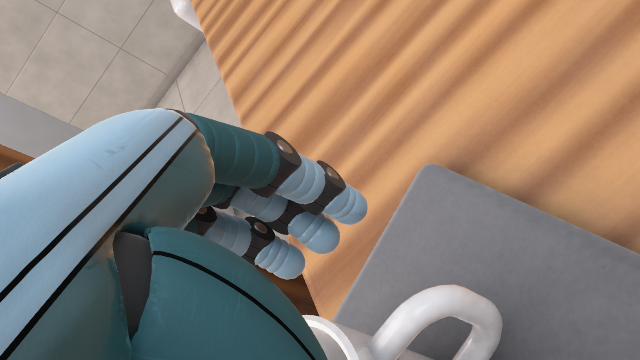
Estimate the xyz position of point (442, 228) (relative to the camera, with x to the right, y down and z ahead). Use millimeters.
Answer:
(61, 24, 284)

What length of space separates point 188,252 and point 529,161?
238 millimetres

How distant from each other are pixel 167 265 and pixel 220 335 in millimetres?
12

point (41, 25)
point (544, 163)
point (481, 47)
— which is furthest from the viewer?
point (41, 25)

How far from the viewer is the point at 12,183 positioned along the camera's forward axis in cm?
7.9

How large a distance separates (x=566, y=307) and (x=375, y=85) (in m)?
0.215

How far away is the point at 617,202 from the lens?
0.804 feet

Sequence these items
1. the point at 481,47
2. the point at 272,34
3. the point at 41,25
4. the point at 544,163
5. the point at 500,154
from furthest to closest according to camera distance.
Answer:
the point at 41,25 → the point at 272,34 → the point at 481,47 → the point at 500,154 → the point at 544,163

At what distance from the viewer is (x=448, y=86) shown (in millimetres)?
345

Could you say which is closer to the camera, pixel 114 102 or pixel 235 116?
pixel 235 116

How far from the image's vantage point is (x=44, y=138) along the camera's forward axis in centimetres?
149.7

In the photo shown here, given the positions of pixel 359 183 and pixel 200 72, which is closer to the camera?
pixel 359 183

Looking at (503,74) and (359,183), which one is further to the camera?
(359,183)

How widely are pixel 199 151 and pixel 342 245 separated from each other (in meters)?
0.254

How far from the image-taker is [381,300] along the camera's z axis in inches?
11.58

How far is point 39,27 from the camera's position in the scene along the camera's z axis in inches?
97.44

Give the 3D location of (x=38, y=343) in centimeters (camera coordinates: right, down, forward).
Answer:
(-3.0, 1.7, 6.0)

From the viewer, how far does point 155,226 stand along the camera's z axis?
9.1cm

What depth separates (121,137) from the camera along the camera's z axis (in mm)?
98

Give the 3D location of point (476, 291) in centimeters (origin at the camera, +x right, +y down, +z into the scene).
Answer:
(7.0, 5.0, 25.7)

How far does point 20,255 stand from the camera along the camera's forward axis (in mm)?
66

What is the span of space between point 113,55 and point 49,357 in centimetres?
281.7

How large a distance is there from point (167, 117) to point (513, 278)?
0.183m
